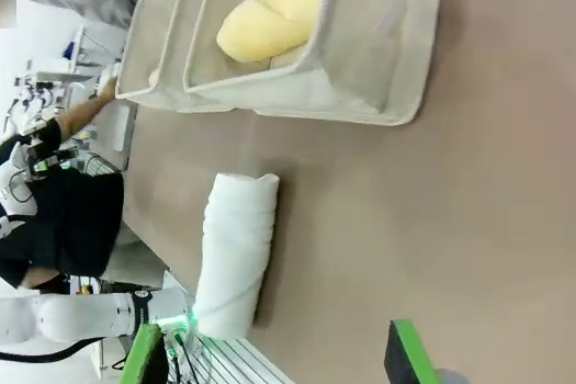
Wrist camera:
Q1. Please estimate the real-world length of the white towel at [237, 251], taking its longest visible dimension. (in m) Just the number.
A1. 0.205

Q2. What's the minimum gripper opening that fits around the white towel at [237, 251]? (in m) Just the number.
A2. 0.083

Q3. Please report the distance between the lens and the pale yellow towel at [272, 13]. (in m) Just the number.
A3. 0.404

